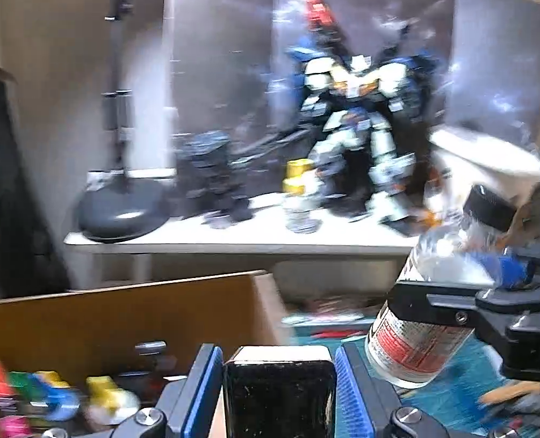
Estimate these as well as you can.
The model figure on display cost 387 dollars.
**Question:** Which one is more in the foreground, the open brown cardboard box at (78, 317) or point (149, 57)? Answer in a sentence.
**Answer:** Looking at the open brown cardboard box at (78, 317) and point (149, 57), what sits nearer the lens is the open brown cardboard box at (78, 317).

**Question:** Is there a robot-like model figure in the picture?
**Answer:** Yes, there is.

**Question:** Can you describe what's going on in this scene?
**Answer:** A gripper with blue-lined fingers holds a dark object with a pale top above a cluttered work area, while another black gripper on the right holds a clear bottle with a dark cap. On the left is an open brown box with colourful small items in it. Behind them, a white shelf holds a robot-like model figure, a round black base with a pole and a small yellow-topped container.

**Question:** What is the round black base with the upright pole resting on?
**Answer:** The white shelf.

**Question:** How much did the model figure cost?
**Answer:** The model figure cost 387 dollars.

